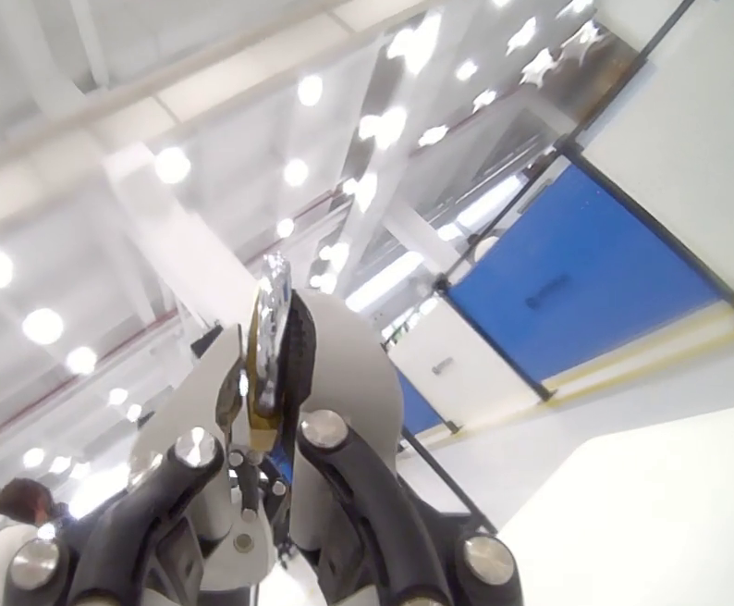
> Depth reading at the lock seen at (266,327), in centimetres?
11 cm
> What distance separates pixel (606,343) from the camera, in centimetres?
295 cm
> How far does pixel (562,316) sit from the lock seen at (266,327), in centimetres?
320 cm
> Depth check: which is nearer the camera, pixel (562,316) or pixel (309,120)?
pixel (562,316)
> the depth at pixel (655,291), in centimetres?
255 cm
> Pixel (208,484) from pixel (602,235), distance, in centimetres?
279 cm
